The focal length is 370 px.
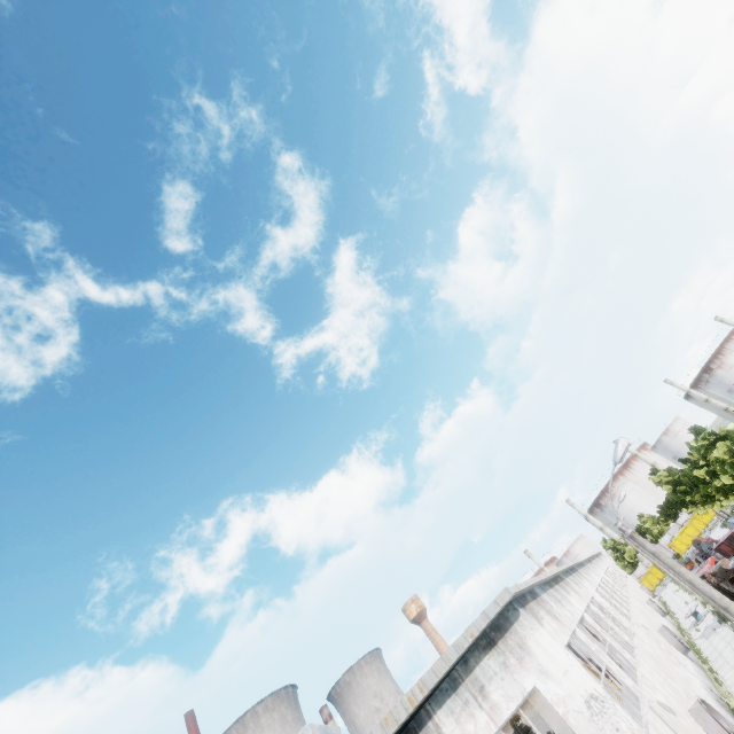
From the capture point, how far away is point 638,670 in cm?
1630

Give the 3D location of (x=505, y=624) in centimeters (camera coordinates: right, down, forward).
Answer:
(472, 879, 1253)

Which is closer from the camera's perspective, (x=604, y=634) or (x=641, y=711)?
(x=641, y=711)

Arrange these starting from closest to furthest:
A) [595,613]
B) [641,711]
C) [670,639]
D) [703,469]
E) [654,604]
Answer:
[641,711] < [595,613] < [670,639] < [654,604] < [703,469]

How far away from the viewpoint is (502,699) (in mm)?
11844

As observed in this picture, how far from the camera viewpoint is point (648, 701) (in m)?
13.2

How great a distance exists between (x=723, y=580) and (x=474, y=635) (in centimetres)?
3237

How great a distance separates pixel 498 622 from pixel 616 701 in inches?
161

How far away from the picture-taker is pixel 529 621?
12.2 meters

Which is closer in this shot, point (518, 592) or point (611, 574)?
point (518, 592)

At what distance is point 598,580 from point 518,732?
624 inches

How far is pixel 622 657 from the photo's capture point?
17.0 meters

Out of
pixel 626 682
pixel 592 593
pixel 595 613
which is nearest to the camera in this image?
pixel 626 682

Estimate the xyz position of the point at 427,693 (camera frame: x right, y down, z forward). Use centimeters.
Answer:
(205, 1109, 1247)

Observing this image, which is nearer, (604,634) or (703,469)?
(604,634)

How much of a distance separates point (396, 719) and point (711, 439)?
127 feet

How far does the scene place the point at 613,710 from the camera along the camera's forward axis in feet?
34.3

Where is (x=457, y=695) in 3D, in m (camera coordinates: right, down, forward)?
(3.07, 11.21, 12.52)

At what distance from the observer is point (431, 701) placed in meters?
12.8

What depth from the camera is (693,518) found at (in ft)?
239

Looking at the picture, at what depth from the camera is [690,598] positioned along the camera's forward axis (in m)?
45.9

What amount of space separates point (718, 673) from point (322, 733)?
115 feet

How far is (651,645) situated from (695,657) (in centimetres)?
1429
